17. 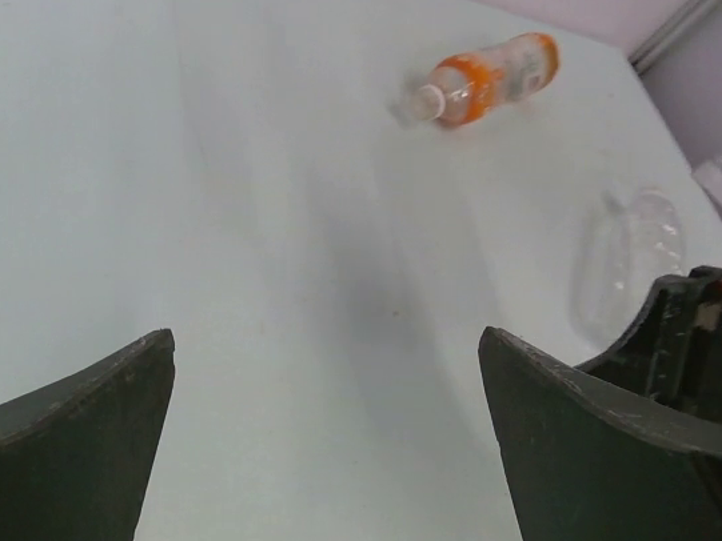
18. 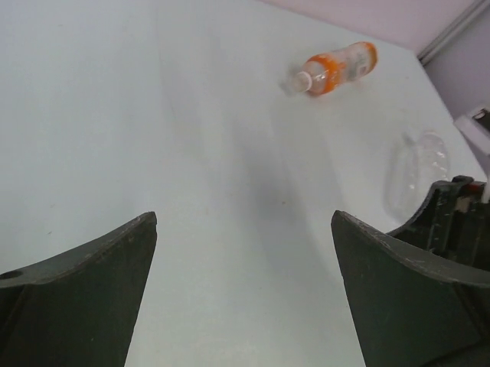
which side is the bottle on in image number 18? right
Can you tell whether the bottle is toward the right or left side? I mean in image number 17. right
